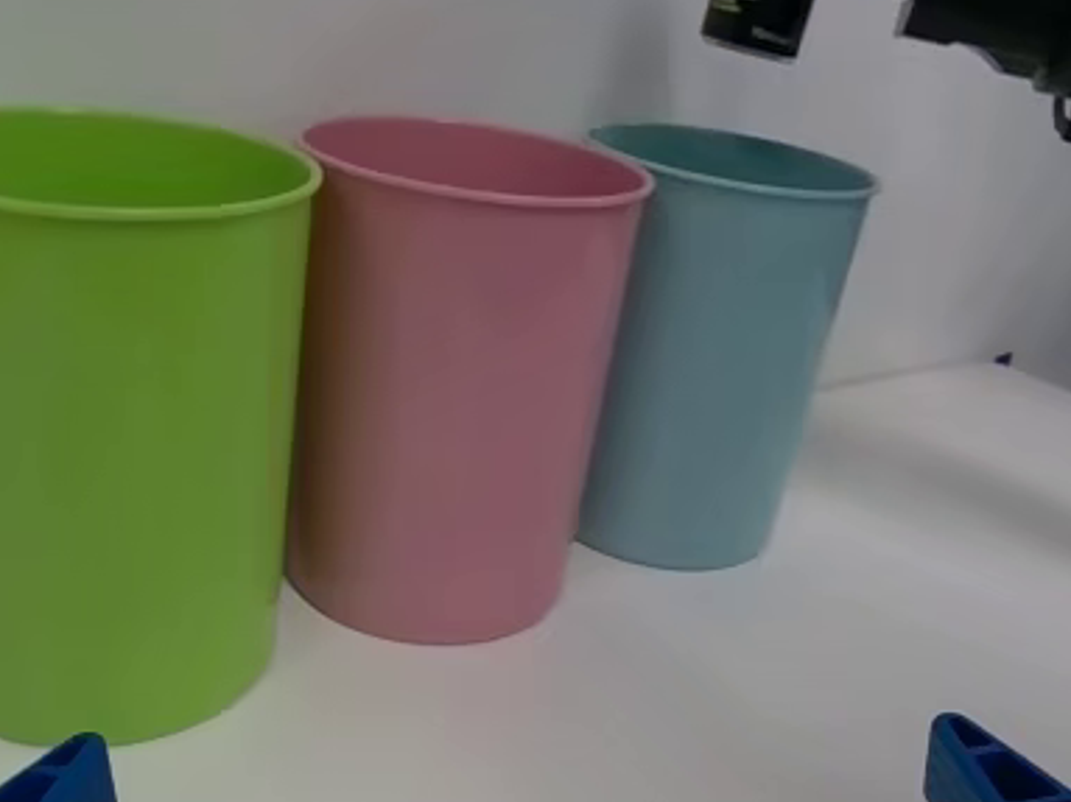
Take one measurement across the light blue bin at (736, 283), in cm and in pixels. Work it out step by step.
True size ≈ 25.2 cm
Edges: (720, 566), (736, 136)
Apparent size = √((736 - 720)² + (566 - 136)²) = 430 px
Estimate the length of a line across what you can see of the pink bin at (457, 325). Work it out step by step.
True size ≈ 25.6 cm
Edges: (458, 640), (479, 126)
Apparent size = √((479 - 458)² + (640 - 126)²) = 514 px
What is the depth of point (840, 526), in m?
0.687
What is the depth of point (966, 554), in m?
0.666
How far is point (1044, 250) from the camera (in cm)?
106.2
